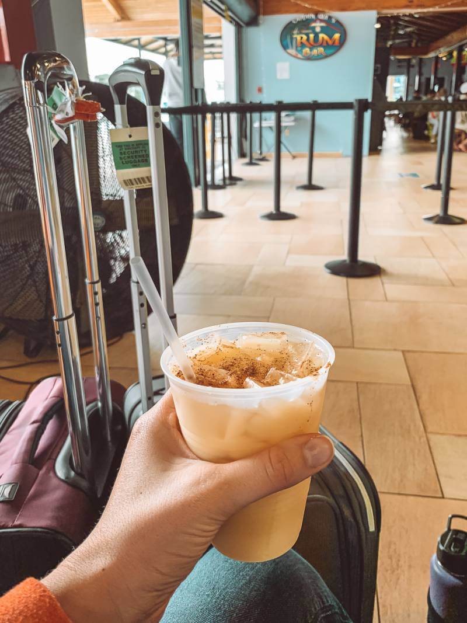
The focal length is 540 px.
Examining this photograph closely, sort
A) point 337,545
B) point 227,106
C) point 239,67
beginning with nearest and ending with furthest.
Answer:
1. point 337,545
2. point 227,106
3. point 239,67

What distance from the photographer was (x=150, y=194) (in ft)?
6.81

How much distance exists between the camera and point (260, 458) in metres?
0.53

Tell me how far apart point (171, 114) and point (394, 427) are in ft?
7.99

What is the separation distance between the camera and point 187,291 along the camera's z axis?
9.59 ft

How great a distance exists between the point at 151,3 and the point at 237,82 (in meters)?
2.80

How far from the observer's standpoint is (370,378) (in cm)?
197

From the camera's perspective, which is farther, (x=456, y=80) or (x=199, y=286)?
(x=456, y=80)

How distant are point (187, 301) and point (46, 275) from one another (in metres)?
0.92

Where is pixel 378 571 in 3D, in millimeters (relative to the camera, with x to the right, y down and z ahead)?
(313, 561, 1165)

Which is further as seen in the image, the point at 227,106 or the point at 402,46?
the point at 402,46

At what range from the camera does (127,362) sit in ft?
7.08

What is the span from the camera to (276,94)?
30.7ft

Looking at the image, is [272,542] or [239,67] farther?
[239,67]

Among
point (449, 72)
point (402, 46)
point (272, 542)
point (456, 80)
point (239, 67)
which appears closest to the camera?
point (272, 542)

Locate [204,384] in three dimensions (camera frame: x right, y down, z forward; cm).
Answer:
(-3, 8, 56)

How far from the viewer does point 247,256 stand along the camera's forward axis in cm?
357

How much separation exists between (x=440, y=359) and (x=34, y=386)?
5.06 ft

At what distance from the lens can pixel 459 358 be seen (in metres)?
2.11

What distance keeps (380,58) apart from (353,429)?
43.4ft

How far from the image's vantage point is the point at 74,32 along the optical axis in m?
2.74

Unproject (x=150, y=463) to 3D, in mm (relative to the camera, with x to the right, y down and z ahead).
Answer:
(-90, 167, 591)

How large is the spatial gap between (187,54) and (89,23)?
1.31 metres
